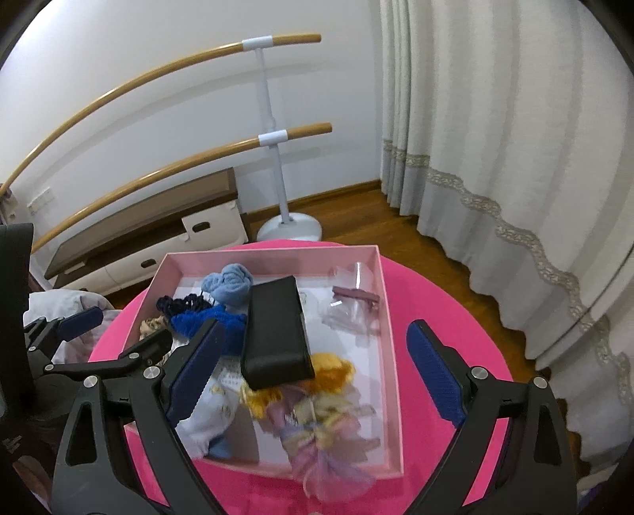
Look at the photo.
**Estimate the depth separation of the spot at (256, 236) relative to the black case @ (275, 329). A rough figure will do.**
127 cm.

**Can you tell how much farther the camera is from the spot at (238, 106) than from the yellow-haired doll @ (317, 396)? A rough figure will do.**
98 cm.

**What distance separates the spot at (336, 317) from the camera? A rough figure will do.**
26 cm.

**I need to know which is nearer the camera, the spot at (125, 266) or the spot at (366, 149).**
The spot at (125, 266).

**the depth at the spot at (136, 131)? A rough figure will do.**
100 cm.

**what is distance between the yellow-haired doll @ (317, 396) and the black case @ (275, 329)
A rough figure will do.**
6 cm.

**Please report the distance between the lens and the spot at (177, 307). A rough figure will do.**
26 cm.

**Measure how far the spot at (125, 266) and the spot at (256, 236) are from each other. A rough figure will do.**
83 cm.

